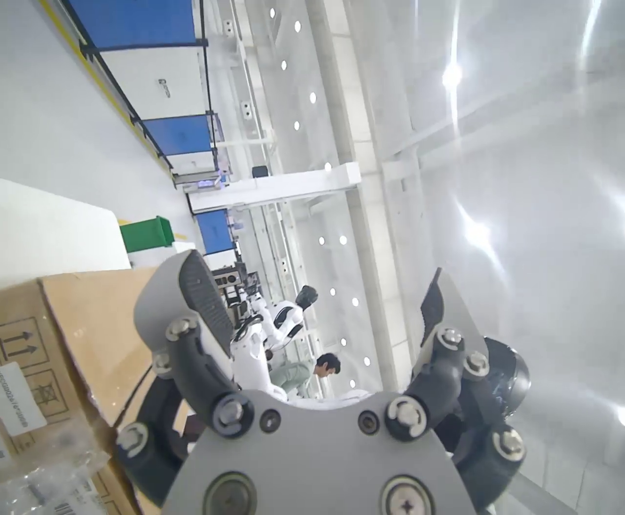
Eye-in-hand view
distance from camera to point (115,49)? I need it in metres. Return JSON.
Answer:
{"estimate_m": 2.00}
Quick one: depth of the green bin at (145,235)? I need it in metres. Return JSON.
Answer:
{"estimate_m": 1.73}
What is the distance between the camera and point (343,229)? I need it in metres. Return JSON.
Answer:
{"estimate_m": 6.68}
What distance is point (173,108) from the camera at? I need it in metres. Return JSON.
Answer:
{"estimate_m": 3.12}
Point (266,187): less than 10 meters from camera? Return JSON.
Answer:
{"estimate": true}
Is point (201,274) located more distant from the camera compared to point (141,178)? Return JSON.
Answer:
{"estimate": false}
